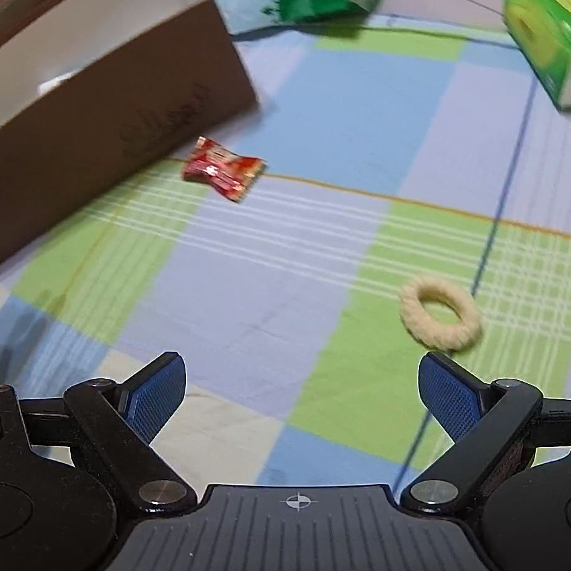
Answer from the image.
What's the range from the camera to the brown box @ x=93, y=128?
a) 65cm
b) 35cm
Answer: b
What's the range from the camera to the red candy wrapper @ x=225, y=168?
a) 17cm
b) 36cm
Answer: b
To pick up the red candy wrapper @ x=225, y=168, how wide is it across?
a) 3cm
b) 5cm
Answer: a
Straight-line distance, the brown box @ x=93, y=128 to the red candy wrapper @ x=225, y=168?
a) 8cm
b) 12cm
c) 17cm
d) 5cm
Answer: b
